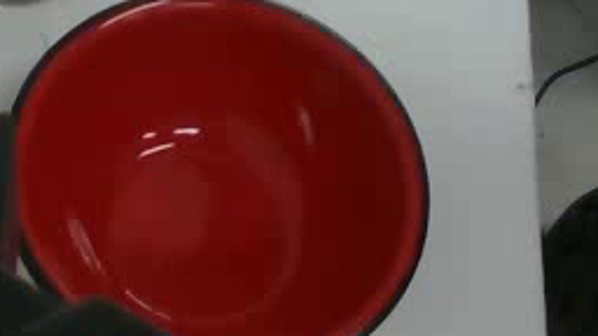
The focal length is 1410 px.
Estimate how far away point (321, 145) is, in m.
0.552
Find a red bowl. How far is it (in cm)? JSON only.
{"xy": [223, 180], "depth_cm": 56.3}
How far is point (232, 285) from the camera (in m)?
0.541
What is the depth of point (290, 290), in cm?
53.7
